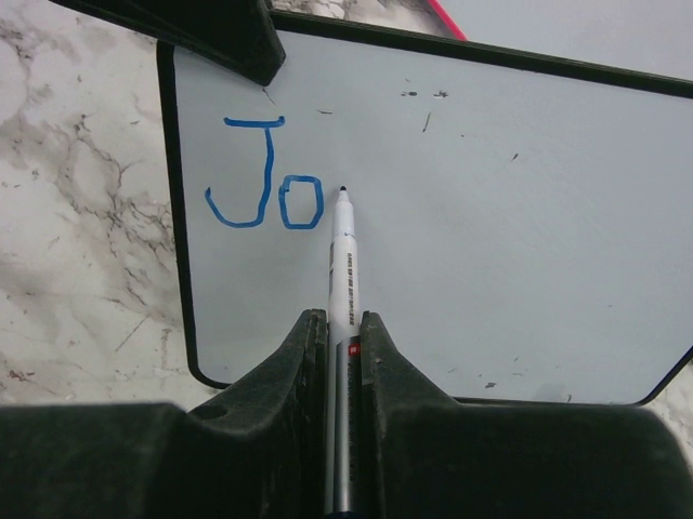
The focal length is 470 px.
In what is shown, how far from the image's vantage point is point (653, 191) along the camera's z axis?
20.4 centimetres

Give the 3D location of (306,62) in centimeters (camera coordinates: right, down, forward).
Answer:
(-1.4, -7.1, 16.9)

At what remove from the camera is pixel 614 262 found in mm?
229

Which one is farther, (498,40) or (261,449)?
(498,40)

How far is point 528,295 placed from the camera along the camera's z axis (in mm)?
244

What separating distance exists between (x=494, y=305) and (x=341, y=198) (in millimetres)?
108

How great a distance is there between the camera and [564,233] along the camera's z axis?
218 mm

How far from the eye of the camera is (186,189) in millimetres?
202

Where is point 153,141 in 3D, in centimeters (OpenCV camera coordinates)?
(-14.2, -8.8, 35.1)

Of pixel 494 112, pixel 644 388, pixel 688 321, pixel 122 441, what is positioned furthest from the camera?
pixel 644 388

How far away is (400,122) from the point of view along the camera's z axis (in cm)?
18.4

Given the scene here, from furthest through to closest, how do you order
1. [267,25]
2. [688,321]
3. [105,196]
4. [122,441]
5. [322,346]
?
[105,196]
[688,321]
[267,25]
[322,346]
[122,441]

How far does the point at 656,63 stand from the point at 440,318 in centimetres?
24.2

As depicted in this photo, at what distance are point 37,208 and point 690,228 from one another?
0.39 metres

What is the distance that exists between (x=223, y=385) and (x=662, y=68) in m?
0.36

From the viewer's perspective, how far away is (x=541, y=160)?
0.636 ft

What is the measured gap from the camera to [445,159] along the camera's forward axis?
19.4 centimetres

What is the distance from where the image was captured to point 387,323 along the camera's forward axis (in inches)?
9.98

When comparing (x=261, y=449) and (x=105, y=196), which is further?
(x=105, y=196)

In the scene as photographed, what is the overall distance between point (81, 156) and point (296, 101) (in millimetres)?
235

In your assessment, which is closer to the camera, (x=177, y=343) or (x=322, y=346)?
(x=322, y=346)

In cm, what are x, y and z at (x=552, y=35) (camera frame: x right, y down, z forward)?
(15.6, -17.0, 34.8)
